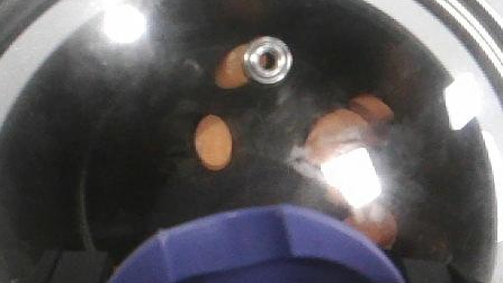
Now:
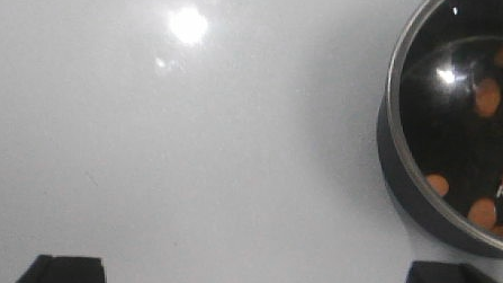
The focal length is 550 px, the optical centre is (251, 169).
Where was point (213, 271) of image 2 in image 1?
out of view
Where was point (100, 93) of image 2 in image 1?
out of view
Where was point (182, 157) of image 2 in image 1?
out of view
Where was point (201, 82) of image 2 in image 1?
out of view
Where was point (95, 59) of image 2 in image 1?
out of view
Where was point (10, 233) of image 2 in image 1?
out of view
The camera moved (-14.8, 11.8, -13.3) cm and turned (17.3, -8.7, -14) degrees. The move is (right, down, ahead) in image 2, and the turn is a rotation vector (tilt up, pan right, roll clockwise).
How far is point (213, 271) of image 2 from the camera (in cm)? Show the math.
Same point in image 1: out of view, so can't triangulate
Depth by eye: about 38.7 cm
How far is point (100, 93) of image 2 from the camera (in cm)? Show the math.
Same point in image 1: out of view, so can't triangulate
Depth by eye: about 42.3 cm
